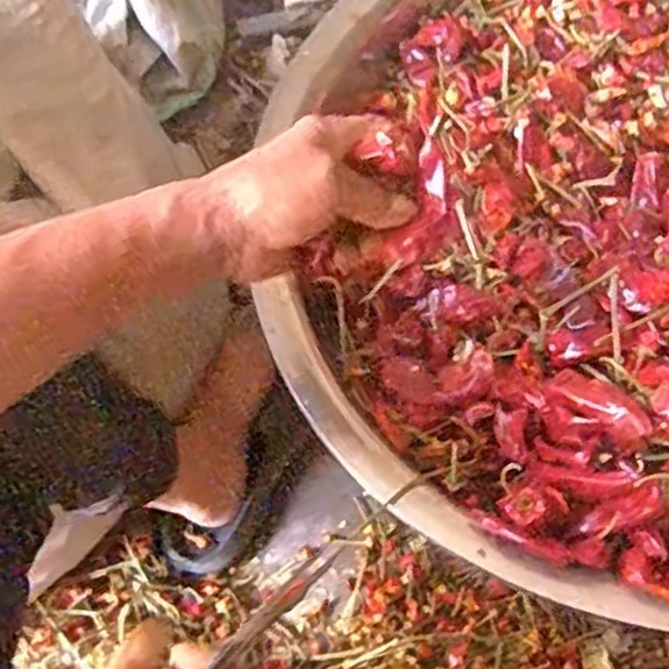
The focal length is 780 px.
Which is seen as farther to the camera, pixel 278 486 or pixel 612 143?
pixel 278 486

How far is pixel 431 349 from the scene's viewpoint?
579 millimetres

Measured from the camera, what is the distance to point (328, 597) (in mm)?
783

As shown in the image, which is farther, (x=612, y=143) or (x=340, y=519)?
(x=340, y=519)

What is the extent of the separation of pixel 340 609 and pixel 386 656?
0.232 feet

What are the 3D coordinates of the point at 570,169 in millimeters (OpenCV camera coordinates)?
(206, -140, 668)

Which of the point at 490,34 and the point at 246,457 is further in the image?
the point at 246,457

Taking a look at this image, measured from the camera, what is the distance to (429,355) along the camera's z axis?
57.8cm

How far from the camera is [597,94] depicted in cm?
69.9

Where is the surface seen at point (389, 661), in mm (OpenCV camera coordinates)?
(54, 318, 726)

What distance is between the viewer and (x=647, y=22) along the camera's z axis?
0.75 metres

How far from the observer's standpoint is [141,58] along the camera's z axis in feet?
3.56

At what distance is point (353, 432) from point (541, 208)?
269 mm

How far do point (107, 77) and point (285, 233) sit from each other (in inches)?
9.14

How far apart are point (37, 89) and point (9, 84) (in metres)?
0.02

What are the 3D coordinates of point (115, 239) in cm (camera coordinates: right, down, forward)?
(-10.2, -4.3, 40.6)

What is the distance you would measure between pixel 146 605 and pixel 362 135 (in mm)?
531

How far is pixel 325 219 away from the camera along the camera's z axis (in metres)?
0.44

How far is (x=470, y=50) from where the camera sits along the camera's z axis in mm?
723

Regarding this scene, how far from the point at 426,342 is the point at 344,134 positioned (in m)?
0.19

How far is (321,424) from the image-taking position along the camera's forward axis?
52.6 cm
